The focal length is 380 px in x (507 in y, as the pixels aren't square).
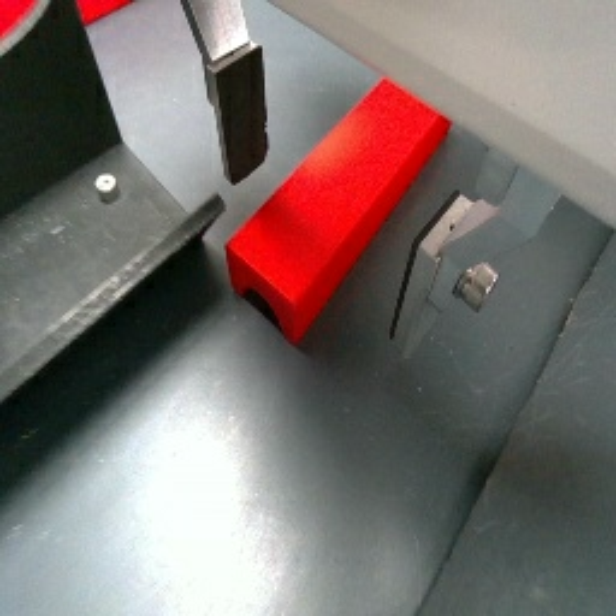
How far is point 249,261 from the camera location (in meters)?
0.153

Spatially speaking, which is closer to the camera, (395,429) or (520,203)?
(520,203)

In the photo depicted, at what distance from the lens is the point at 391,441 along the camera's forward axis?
143mm

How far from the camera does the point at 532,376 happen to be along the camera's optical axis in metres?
0.155

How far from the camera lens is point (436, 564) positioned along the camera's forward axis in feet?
0.408

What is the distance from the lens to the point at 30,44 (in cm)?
16.2

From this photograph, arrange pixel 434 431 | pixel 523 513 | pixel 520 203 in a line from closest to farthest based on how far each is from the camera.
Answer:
pixel 520 203
pixel 523 513
pixel 434 431

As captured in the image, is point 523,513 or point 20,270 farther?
point 20,270

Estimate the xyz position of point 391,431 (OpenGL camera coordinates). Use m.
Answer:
(0.035, -0.036, -0.145)

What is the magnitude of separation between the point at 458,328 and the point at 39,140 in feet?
0.685

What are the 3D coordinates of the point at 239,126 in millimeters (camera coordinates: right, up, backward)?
(-27, 59, -163)

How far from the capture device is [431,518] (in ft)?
0.429

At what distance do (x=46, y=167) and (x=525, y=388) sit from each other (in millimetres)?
238

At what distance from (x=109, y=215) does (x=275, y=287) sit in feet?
0.323

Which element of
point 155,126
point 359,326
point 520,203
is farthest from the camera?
point 155,126

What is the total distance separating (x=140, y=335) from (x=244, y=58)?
3.82 inches

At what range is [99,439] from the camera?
0.143 meters

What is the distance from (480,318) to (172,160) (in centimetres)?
17.6

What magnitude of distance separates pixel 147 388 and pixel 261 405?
0.154 ft

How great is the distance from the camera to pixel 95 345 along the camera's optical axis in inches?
6.35

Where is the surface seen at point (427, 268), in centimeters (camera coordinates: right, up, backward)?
(3.8, 0.9, -11.4)

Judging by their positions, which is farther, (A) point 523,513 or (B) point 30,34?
(B) point 30,34

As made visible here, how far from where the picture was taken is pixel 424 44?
0.231 feet
